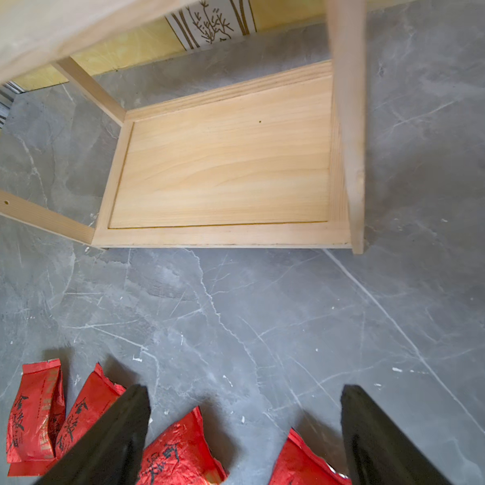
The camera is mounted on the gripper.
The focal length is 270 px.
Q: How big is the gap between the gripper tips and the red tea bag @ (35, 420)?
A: 322 millimetres
